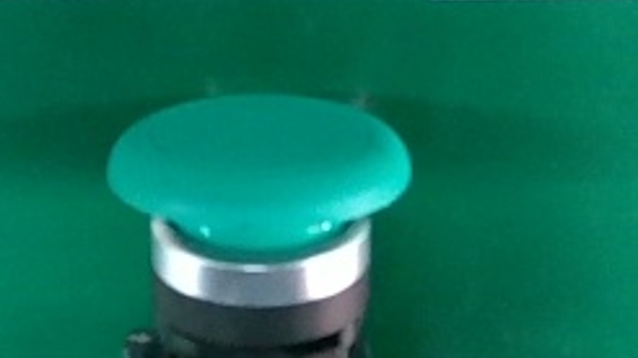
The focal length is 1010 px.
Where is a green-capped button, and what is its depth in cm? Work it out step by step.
Position in the image: (258, 175)
Edge pixels: (110, 183), (408, 168)
Size in pixels = √((408 - 110)² + (183 - 168)²) = 298 px
Actual size ≈ 3.9 cm
Distance from the camera = focal length × actual size / size in pixels = 1010 × 3.9 / 298 = 13.2 cm
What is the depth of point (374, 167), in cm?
13.2
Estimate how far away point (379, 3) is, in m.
0.150
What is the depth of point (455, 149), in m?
0.154
